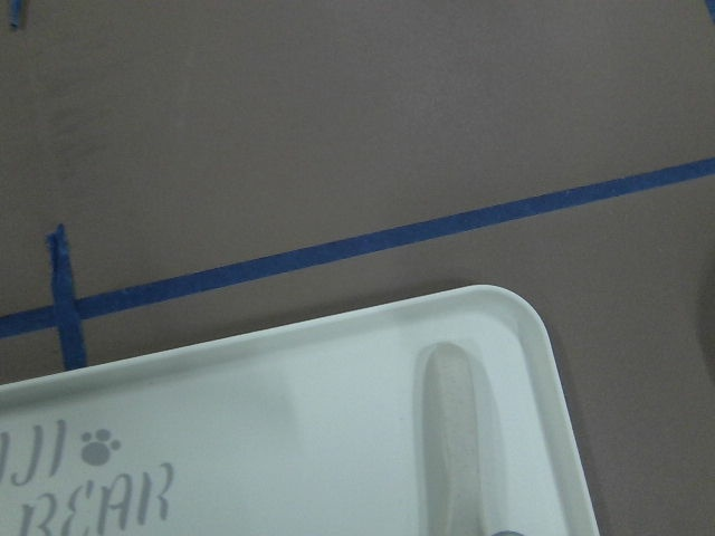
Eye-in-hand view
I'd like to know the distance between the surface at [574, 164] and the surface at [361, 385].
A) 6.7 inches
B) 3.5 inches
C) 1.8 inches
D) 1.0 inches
A

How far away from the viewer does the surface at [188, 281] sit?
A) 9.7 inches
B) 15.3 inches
A

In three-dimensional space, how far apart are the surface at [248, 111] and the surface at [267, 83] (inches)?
0.7 inches

